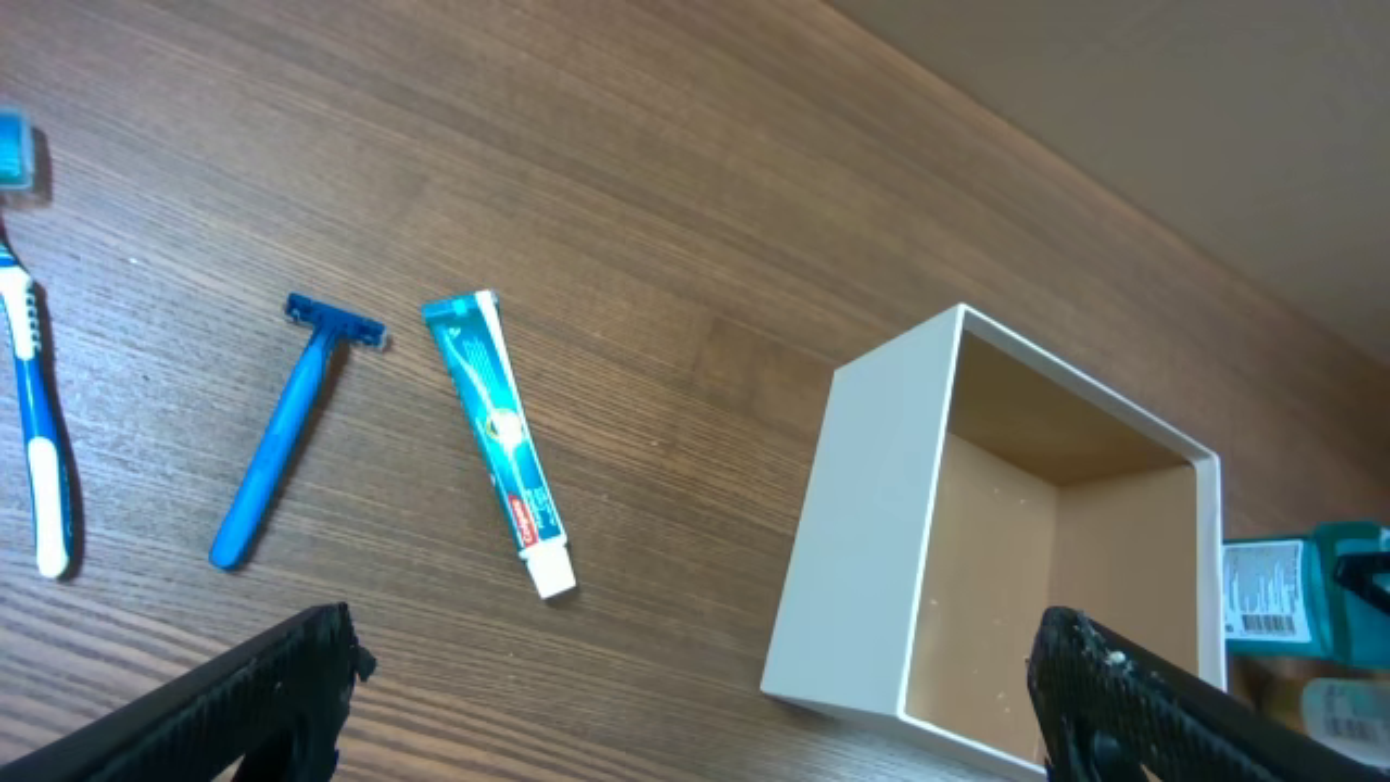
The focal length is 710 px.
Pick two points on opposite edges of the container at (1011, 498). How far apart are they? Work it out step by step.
Real span ~ 20.9 cm
Edges: (807, 498), (1221, 597)
Span in pixels = sqrt((1221 - 807)**2 + (597 - 498)**2) = 426 px
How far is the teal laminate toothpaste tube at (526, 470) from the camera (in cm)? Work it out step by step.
Real span ~ 14.1 cm
Edges: (456, 299), (573, 585)
Span in pixels = sqrt((573 - 456)**2 + (585 - 299)**2) = 309 px
Distance = focal length * real span / span in pixels = 710 * 14.1 / 309 = 32.4 cm
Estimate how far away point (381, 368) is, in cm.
31.2
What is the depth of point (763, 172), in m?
0.439
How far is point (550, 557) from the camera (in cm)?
29.9
